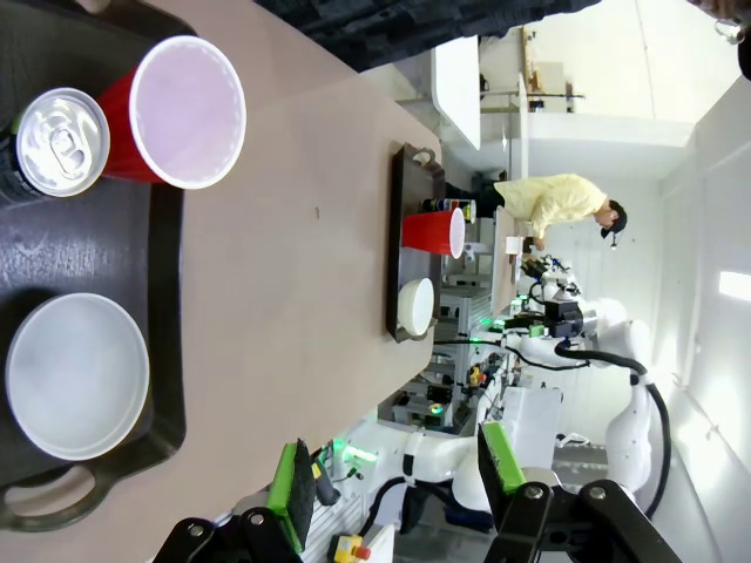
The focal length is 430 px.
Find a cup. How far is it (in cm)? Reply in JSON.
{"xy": [437, 233], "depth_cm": 79.6}
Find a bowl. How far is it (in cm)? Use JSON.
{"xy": [76, 368], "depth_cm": 26.8}
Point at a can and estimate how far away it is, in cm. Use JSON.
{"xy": [55, 141], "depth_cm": 14.8}
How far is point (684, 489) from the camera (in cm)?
259.0
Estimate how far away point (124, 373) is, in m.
0.276
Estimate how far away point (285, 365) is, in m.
0.533
